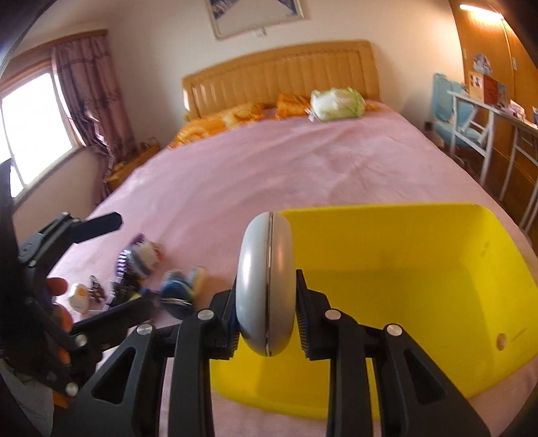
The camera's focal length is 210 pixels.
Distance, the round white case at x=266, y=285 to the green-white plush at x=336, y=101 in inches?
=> 46.2 inches
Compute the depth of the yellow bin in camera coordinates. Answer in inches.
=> 10.8 inches
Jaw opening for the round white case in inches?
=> 1.0 inches
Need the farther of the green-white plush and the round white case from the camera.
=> the green-white plush
